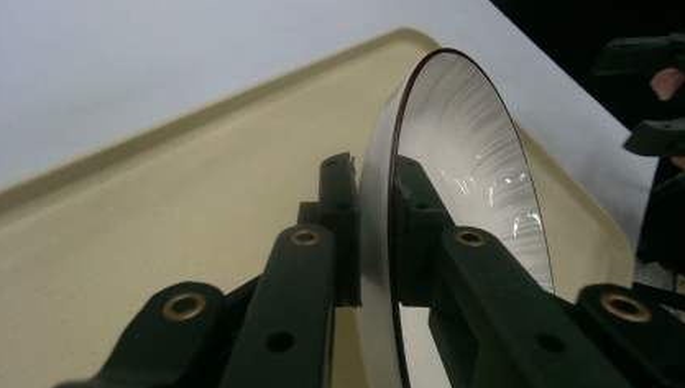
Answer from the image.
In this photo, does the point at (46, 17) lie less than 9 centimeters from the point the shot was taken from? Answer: No.
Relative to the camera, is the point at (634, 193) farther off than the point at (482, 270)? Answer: Yes.
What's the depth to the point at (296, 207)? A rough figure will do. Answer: Roughly 19 centimeters.
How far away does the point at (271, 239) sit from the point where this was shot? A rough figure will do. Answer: About 18 centimeters from the camera.
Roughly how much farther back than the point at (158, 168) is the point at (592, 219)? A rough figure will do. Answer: The point at (592, 219) sits 13 centimeters further back.
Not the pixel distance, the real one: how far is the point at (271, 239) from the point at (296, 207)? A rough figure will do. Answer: ~2 centimeters
